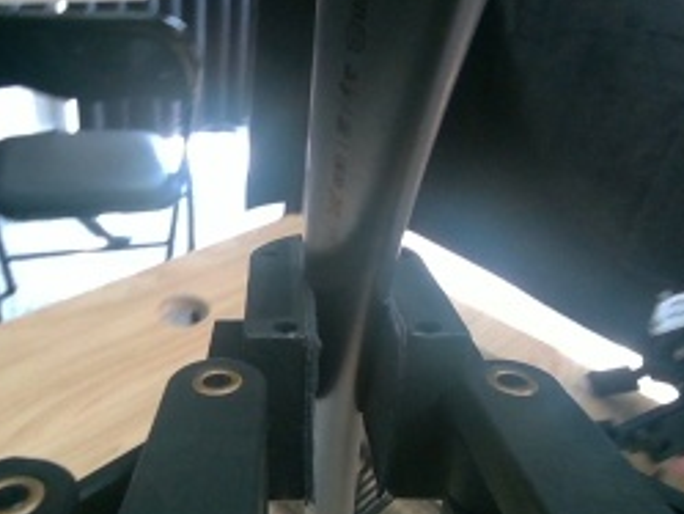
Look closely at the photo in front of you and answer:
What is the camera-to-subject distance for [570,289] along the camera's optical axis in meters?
1.42

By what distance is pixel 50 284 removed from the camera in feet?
5.03

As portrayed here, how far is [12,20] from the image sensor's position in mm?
905

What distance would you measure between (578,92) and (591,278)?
15.83 inches

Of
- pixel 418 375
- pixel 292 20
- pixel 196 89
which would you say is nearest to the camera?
pixel 418 375

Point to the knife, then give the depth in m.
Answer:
[380,116], 0.070 m

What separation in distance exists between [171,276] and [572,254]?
41.17 inches

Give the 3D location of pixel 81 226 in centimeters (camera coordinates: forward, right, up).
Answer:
(179.0, -81.8, 9.5)

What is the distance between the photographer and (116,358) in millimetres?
493

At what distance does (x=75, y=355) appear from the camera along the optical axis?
48.7 cm

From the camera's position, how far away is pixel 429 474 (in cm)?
8.5

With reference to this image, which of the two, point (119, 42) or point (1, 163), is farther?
point (1, 163)

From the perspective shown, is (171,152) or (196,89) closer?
(196,89)

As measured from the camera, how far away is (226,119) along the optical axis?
2.68 metres

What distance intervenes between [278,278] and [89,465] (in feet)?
1.24

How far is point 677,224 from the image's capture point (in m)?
1.23

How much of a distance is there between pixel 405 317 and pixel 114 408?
0.42m

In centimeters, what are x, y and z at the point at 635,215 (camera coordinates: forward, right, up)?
(127.9, 58.9, 8.2)
